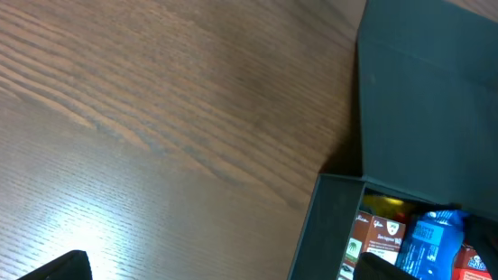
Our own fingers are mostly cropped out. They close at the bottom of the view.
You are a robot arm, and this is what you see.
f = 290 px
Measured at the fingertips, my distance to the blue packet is 26.4 cm.
